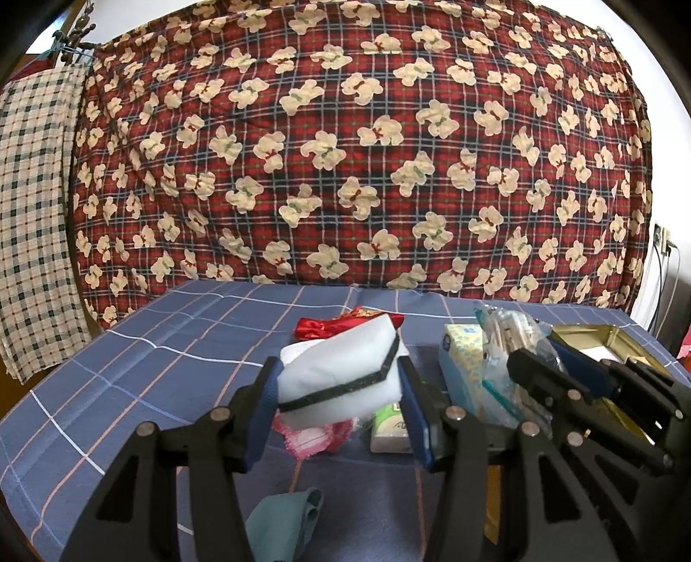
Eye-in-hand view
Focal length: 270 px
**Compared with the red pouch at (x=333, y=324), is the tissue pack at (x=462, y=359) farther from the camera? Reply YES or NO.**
NO

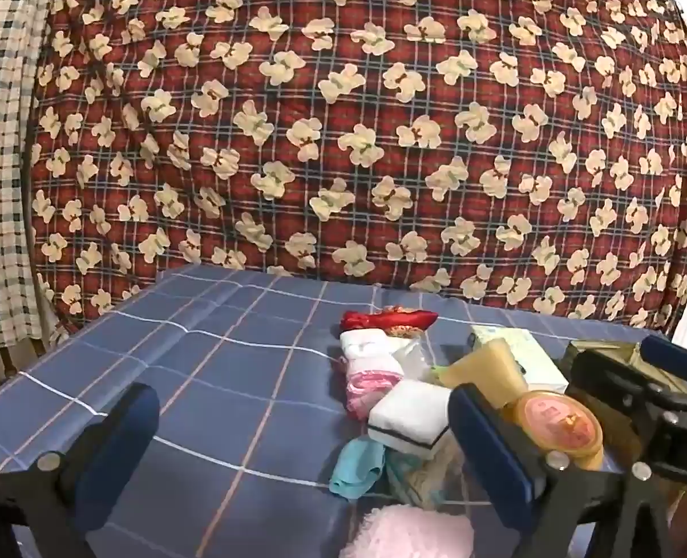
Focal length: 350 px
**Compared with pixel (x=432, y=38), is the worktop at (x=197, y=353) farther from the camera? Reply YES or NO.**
NO

